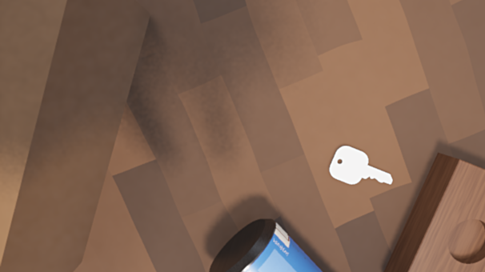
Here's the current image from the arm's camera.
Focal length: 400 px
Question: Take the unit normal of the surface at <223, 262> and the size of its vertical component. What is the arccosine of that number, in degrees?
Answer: 90°.

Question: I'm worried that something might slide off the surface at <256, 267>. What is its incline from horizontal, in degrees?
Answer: 14°.

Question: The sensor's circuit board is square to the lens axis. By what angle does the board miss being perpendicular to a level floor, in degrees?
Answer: 83°.

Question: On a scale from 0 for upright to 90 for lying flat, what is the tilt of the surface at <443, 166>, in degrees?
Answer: 0°.

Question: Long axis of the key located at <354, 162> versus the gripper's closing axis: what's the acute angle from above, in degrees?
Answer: 22°.

